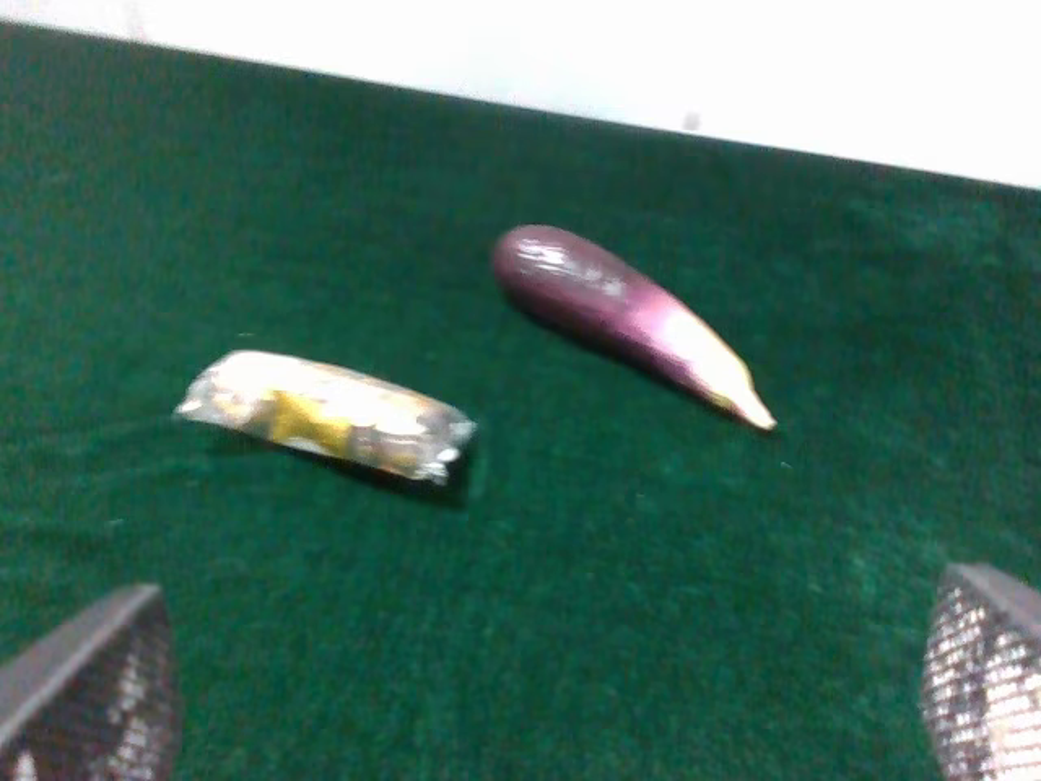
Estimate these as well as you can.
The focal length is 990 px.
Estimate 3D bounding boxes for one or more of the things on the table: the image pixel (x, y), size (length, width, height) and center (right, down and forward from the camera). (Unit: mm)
1. clear plastic snack package: [288, 401]; [132, 40, 33]; [-92, 14, 466] mm
2. purple eggplant: [566, 280]; [166, 34, 42]; [57, -32, 508] mm

